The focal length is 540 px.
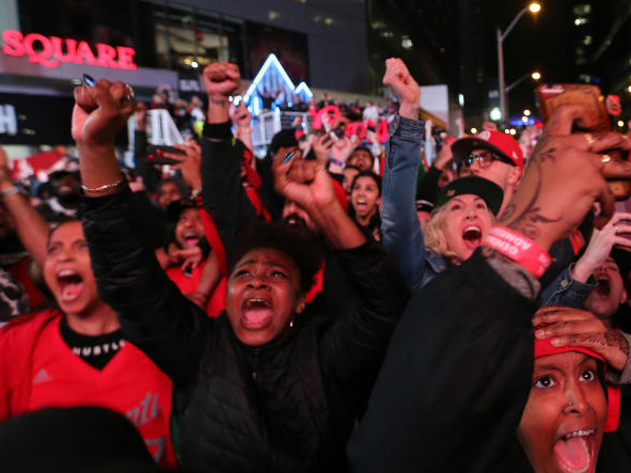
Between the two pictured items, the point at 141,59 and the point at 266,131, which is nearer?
the point at 266,131

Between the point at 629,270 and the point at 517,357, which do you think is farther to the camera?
the point at 629,270

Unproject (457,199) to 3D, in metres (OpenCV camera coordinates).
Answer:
(0.80, -0.21, 2.94)

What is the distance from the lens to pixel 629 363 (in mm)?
1660

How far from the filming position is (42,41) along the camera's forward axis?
69.5 feet

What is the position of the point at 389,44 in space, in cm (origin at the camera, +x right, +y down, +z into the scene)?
(640, -1660, 4486)

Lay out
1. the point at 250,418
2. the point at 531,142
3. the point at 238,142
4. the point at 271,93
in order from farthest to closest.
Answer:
the point at 271,93 → the point at 531,142 → the point at 238,142 → the point at 250,418

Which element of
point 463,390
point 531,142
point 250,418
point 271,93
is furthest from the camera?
point 271,93

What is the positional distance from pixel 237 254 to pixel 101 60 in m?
22.7

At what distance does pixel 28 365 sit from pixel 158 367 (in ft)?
2.21

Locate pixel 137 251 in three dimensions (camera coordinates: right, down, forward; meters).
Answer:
(-0.66, 0.05, 2.17)

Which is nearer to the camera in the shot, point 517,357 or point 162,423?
point 517,357

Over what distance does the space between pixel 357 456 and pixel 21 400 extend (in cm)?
215

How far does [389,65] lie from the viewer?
9.47 ft

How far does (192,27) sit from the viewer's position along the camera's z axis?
85.8 feet

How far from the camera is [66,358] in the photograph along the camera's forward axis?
274cm

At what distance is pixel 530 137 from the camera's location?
11.9 meters

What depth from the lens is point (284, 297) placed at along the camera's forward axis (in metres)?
2.54

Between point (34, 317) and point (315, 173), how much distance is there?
5.58ft

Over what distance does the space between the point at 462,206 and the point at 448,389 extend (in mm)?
2124

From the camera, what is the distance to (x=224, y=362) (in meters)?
2.34

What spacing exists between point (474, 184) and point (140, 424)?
2.10 meters

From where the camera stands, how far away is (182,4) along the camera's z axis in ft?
84.1
